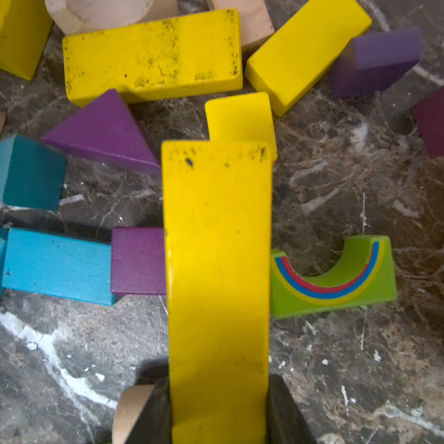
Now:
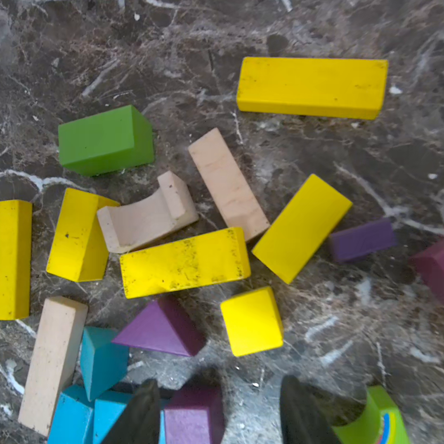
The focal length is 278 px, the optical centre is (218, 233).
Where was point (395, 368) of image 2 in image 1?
[376, 220]
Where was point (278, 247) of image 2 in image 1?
[280, 60]
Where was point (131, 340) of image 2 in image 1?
[72, 138]
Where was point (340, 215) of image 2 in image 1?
[356, 33]
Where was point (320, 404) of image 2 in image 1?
[295, 253]
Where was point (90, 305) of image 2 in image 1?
[10, 115]
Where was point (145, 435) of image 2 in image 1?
on the gripper
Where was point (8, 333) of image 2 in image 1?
out of view
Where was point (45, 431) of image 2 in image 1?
out of view
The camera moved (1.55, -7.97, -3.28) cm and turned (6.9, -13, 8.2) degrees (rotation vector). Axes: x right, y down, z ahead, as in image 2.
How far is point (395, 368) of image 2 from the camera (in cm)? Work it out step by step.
Same point in image 1: (376, 220)
Lens distortion: small, but non-square pixels can throw off triangulation
Depth by eye ≈ 16.6 cm
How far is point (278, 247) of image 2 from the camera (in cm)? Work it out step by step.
Same point in image 1: (280, 60)
Lens distortion: small, but non-square pixels can throw off triangulation
Depth by eye ≈ 17.5 cm
